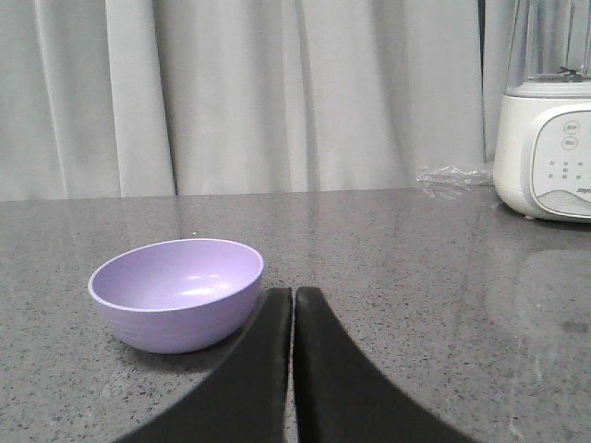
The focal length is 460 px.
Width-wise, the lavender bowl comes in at 4.4 in.
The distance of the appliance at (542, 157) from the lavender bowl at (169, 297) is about 18.4 in.
